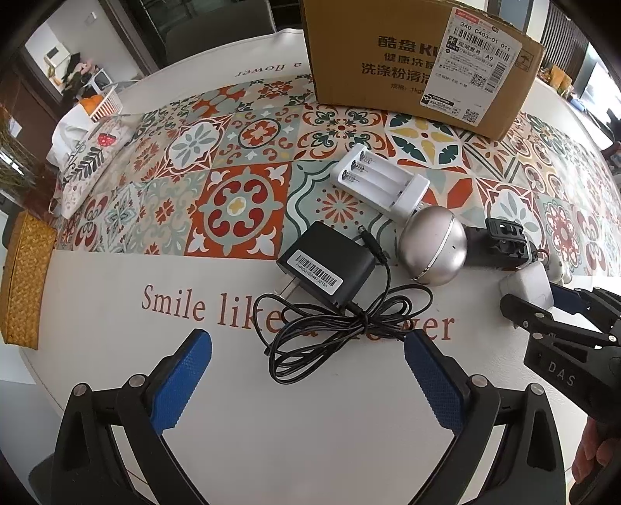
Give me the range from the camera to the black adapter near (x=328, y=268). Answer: approximately 14.8cm
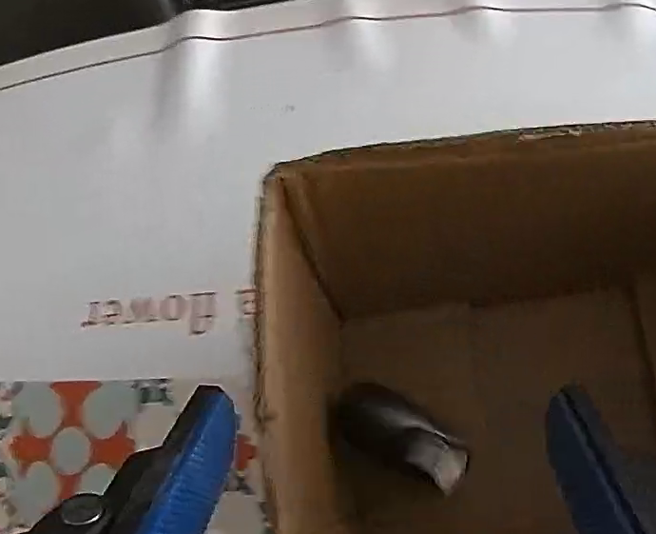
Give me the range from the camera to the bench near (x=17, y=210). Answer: approximately 40.1cm
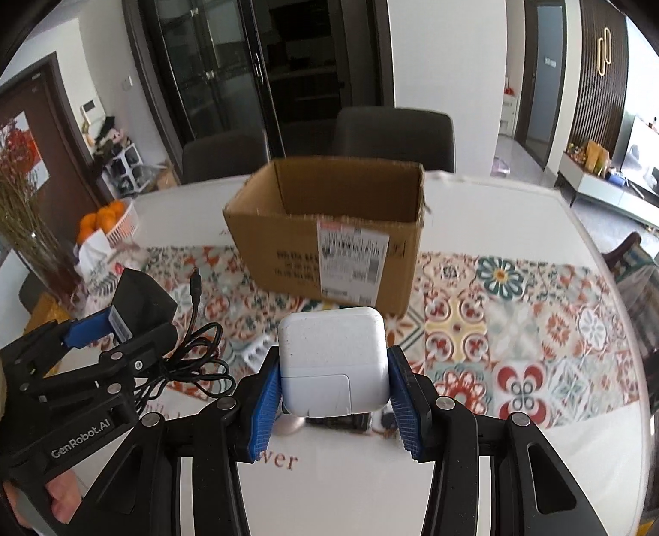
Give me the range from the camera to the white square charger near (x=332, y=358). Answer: approximately 9.7cm
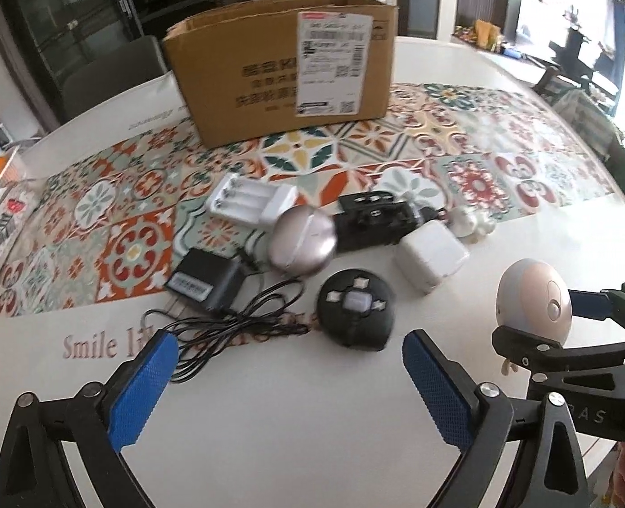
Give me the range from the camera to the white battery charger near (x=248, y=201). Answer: approximately 25.0cm
